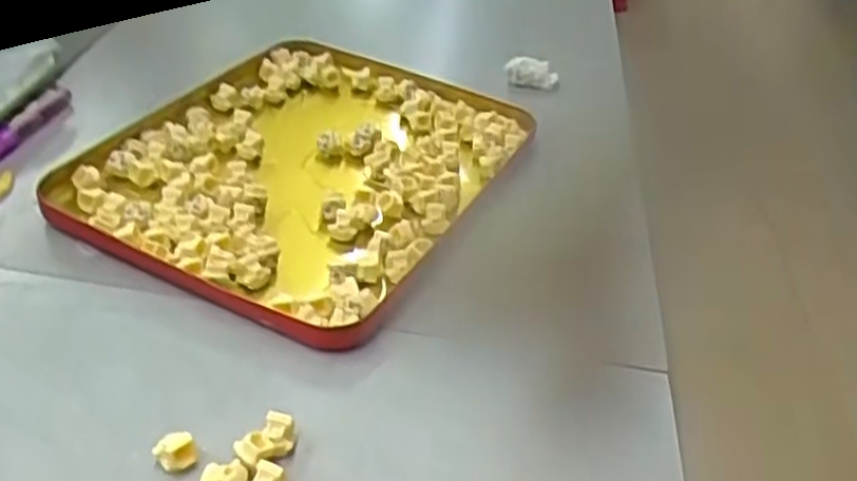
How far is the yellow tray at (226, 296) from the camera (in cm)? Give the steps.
Edge pixels: (36, 194), (534, 118)
Real size ~ 30.1 cm
Size in pixels = sqrt((534 - 36)**2 + (194 - 118)**2) = 504 px
Focal length ~ 840 px
Distance from the camera = focal length * real size / size in pixels = 840 * 30.1 / 504 = 50.2 cm
